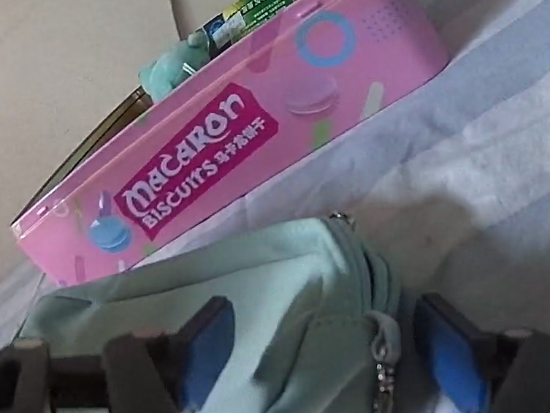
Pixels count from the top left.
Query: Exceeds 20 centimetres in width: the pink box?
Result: No
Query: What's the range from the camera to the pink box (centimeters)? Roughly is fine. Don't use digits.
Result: Twenty-six centimetres
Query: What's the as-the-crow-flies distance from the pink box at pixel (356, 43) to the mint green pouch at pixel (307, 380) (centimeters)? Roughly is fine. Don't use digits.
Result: Eighteen centimetres
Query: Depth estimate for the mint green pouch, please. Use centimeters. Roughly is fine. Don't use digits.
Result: Twelve centimetres
